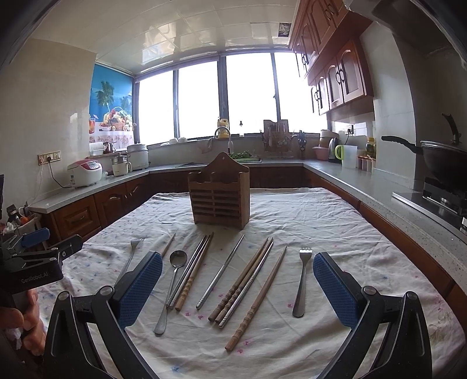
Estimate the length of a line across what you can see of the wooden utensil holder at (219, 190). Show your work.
Physical size ≈ 18.9 cm
Opposite edges: (218, 154), (218, 224)
Apparent size = 224 - 154 = 70 px
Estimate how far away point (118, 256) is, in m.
0.32
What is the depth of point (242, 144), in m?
1.94
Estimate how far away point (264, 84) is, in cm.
190.3
